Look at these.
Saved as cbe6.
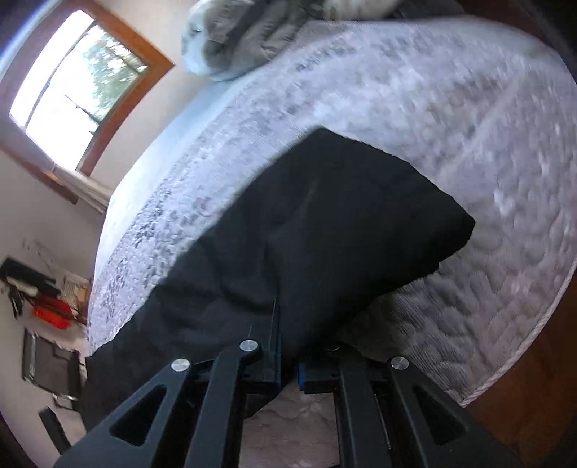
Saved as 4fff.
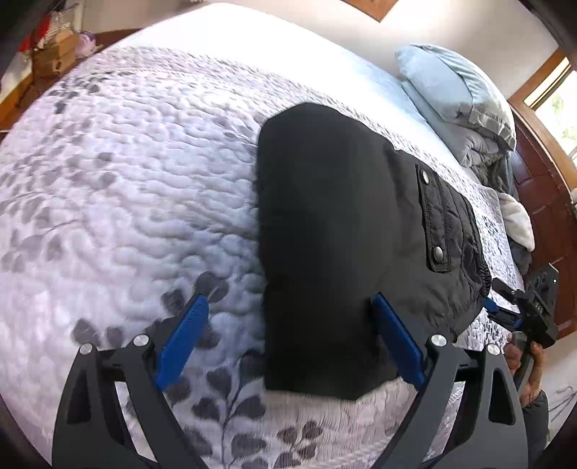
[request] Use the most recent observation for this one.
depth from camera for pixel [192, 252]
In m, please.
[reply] ~0.16 metres.
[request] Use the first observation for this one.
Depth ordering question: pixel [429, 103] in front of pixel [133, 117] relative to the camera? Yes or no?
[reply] Yes.
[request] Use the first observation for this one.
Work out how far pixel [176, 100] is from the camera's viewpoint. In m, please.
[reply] ~1.34 metres.
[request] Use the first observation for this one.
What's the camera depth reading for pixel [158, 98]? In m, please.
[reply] ~1.26 metres.
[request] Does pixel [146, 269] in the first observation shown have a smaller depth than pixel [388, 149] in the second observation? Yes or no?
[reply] No.
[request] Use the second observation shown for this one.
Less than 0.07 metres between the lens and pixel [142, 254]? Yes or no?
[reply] No.
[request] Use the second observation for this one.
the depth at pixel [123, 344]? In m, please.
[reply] ~0.10 metres.
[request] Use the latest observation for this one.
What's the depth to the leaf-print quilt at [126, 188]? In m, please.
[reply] ~0.15 metres.
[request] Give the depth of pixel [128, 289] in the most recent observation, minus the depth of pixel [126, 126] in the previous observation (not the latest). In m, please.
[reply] -1.17 metres.
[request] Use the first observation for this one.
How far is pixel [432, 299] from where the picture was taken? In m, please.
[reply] ~0.12 metres.
